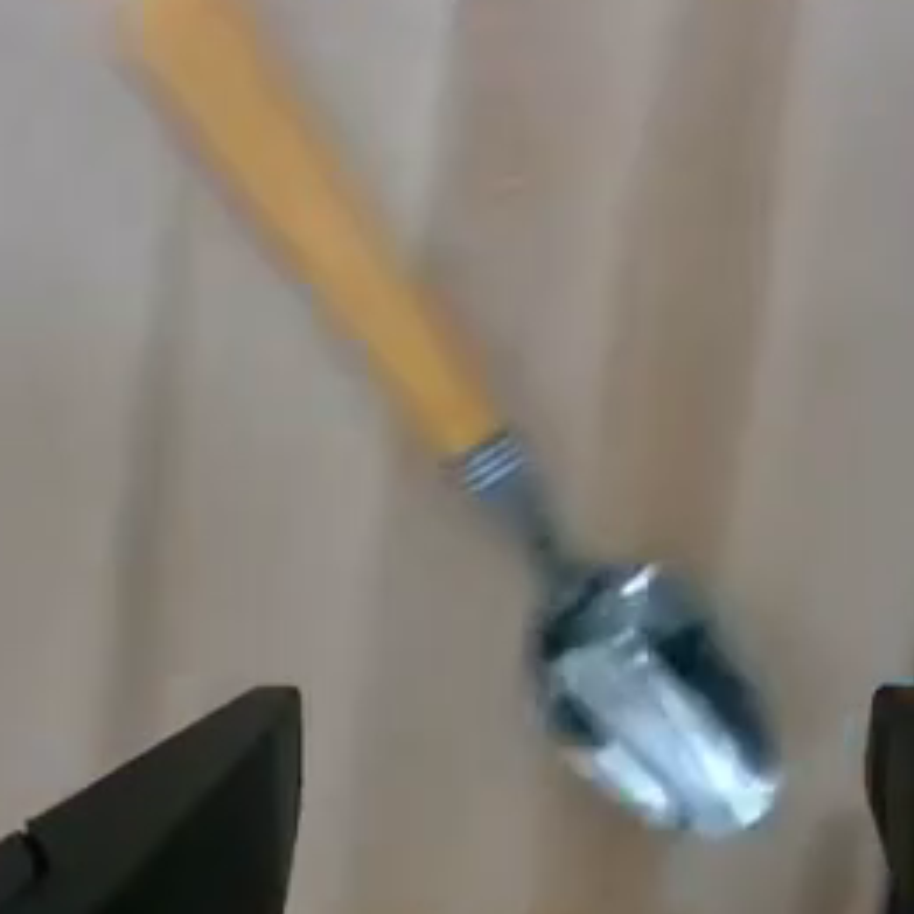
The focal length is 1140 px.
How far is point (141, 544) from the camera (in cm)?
20.4
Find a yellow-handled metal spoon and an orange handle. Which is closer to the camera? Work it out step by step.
Yellow-handled metal spoon: pixel (646, 695), depth ≈ 22.0 cm
Orange handle: pixel (194, 36), depth ≈ 19.4 cm
Depths: 19.4 < 22.0
Closer: orange handle
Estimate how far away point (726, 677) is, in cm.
23.0
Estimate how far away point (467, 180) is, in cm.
21.9
